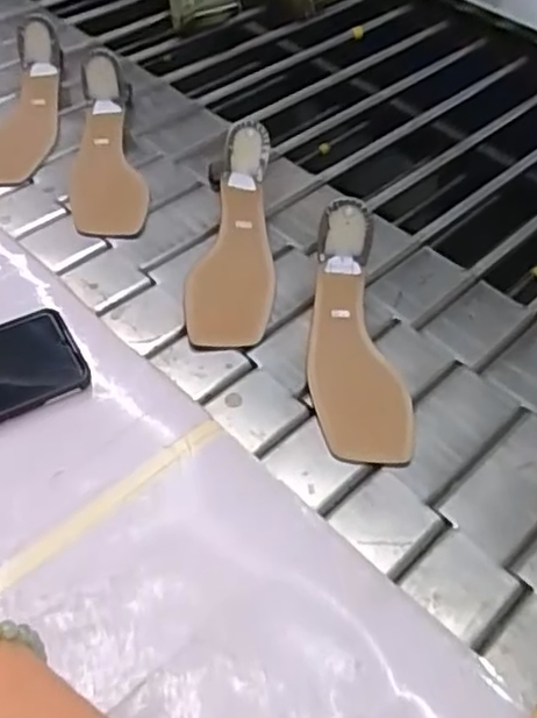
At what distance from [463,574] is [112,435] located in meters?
0.249

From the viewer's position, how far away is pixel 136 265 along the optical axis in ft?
2.124

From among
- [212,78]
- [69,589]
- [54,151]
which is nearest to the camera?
[69,589]

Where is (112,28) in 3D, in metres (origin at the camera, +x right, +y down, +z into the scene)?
(-0.209, -0.442, 0.960)

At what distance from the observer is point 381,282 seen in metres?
0.659

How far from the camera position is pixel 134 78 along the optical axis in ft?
2.717

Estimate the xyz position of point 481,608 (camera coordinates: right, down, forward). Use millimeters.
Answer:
(137, 159, 471)

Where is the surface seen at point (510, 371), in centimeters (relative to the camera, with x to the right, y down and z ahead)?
(19.9, 1.0, 60.0)

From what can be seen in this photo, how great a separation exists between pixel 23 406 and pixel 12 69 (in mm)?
514

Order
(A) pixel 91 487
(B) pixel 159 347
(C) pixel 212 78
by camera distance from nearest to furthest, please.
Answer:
(A) pixel 91 487 < (B) pixel 159 347 < (C) pixel 212 78

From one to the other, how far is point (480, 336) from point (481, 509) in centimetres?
16.5

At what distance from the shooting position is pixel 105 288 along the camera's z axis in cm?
63.0

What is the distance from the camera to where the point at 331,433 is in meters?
0.543

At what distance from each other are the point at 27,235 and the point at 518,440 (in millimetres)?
458

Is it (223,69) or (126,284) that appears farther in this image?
(223,69)

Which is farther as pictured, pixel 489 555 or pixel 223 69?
pixel 223 69

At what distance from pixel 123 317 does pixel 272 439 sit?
6.73 inches

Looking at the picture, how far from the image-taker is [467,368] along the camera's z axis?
23.58 inches

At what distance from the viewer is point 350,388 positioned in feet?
1.861

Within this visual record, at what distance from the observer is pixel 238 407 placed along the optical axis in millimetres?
557

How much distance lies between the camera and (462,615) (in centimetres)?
46.7

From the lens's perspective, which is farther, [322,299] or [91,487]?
[322,299]

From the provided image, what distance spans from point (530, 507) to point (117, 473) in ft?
0.952
